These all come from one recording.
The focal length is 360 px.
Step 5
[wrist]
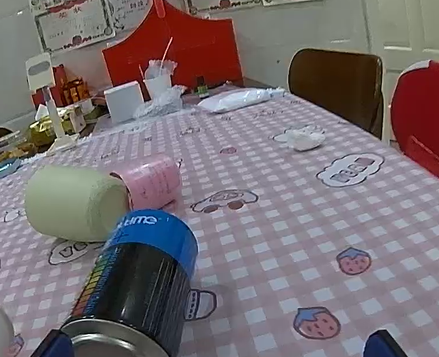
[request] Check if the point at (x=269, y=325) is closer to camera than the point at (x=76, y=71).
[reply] yep
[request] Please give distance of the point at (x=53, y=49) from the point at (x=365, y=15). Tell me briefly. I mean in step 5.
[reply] approx 119.8 centimeters
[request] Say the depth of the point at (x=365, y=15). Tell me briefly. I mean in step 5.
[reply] 129.4 centimeters.
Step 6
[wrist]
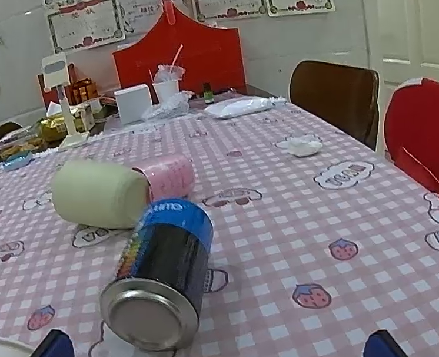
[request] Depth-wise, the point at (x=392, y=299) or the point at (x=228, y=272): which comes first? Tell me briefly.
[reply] Going with the point at (x=392, y=299).
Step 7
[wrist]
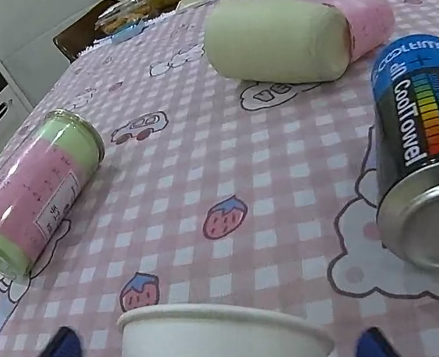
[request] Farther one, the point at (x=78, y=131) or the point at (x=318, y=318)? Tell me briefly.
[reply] Looks like the point at (x=78, y=131).
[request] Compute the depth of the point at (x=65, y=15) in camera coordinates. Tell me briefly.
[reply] Maybe 121.0 centimeters.
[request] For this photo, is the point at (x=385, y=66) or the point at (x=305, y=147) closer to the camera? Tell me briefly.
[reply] Closer: the point at (x=385, y=66)
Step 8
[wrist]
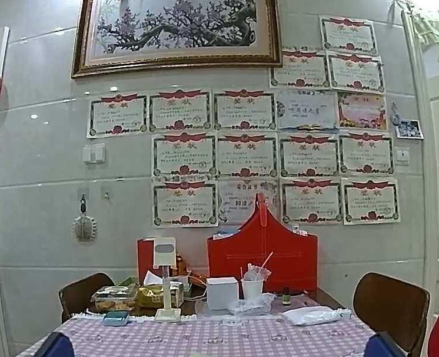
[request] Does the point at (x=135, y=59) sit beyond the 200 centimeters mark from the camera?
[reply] nope
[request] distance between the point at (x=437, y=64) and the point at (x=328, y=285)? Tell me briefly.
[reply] About 130.4 centimeters.
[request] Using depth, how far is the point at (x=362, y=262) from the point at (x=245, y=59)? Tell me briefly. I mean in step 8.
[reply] About 102.4 centimeters, straight-line.
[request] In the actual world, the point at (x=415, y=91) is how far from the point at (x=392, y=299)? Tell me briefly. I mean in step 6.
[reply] Somewhere around 50.7 centimeters.
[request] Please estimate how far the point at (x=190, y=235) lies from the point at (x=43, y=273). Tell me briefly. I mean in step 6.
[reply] Looks like 18.8 centimeters.
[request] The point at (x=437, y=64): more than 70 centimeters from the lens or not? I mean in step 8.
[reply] yep
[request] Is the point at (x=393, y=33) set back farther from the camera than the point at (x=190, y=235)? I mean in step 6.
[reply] yep
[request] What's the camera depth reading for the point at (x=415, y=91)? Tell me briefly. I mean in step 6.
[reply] Looks like 60.1 centimeters.
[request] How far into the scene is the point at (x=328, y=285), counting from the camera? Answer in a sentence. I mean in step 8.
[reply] I'd say 146.9 centimeters.
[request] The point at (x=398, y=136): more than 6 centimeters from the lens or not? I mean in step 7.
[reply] yep
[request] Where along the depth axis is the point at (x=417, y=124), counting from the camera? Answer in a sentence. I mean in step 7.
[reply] The camera is 12.0 centimeters from the point at (x=417, y=124).
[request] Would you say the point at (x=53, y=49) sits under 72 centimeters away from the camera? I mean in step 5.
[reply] nope
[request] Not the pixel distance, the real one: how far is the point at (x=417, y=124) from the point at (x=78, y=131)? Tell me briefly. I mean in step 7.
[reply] Approximately 24.8 centimeters.
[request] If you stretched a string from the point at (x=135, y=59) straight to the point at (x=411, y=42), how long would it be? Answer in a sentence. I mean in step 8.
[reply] The distance is about 134.3 centimeters.
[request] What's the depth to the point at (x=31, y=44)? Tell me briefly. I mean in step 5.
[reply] Roughly 114.5 centimeters.
